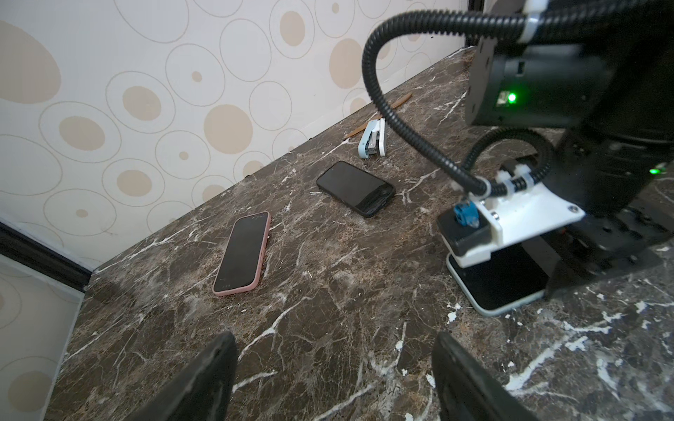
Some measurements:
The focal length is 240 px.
Looking at the gripper, is the phone case at pixel (x=251, y=285) off to its left or its right? Answer: left
Along the approach direction, how far is the phone case at pixel (x=251, y=285) past the fingertips? Answer: Looks like 20.4 cm.
